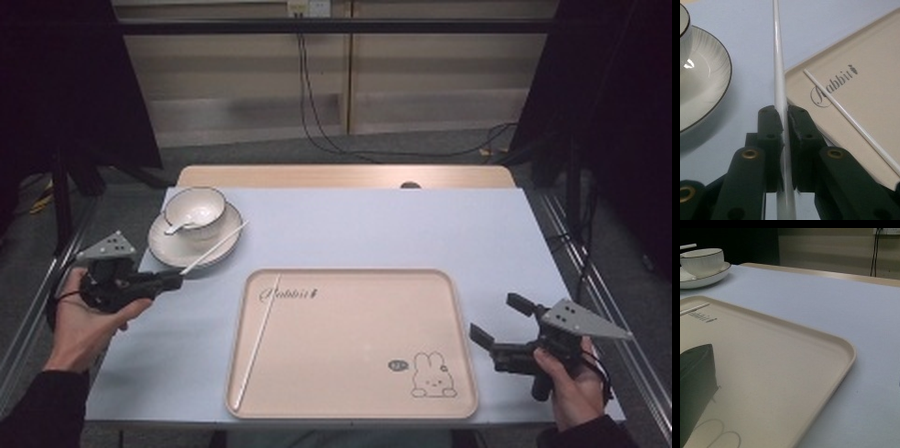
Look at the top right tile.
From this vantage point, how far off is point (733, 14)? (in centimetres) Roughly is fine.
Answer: 33
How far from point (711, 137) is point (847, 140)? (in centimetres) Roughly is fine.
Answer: 15
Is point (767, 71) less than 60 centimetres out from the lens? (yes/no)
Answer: Yes
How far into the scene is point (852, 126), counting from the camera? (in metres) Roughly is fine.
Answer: 0.25
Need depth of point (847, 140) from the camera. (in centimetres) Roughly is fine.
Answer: 23
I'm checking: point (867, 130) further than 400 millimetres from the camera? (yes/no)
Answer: No
